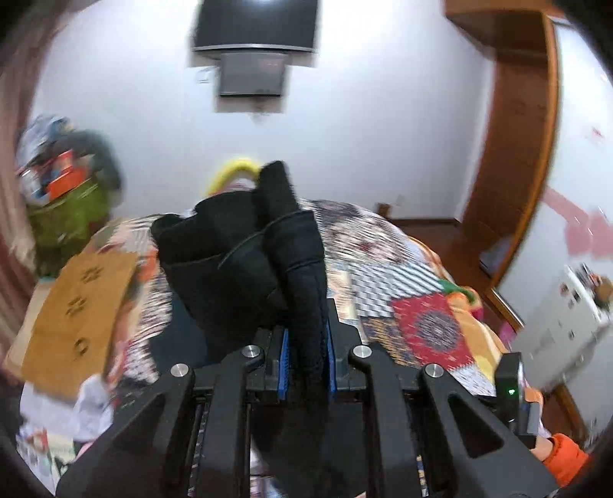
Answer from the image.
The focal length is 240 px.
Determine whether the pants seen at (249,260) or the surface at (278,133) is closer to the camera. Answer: the pants seen at (249,260)
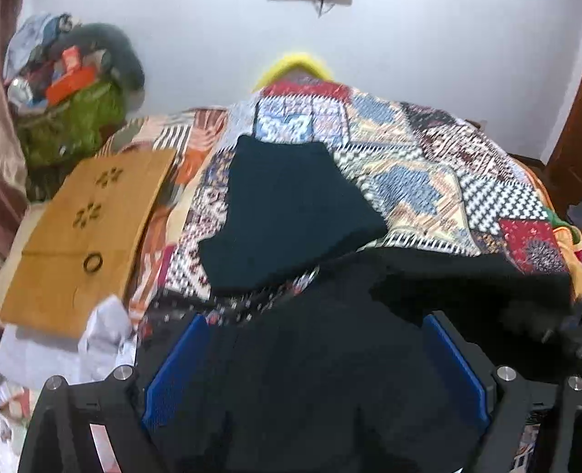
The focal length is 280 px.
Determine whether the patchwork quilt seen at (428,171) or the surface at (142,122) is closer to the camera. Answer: the patchwork quilt seen at (428,171)
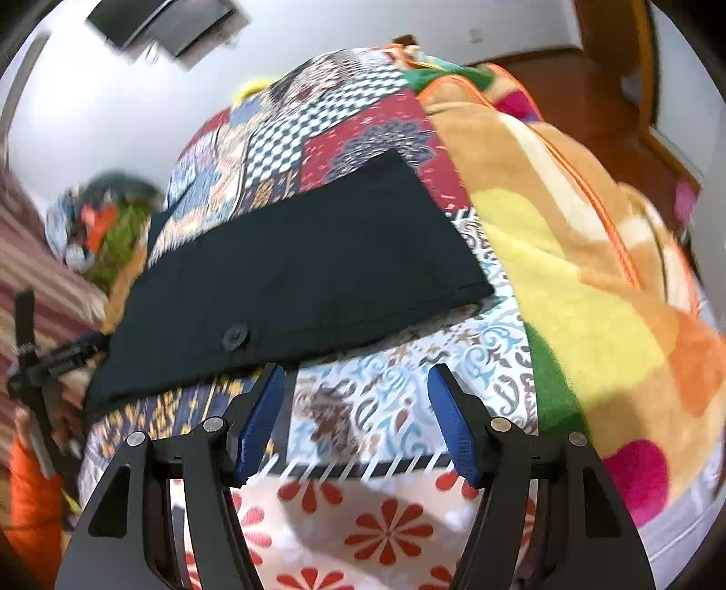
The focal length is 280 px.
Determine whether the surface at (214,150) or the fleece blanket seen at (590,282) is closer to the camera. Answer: the fleece blanket seen at (590,282)
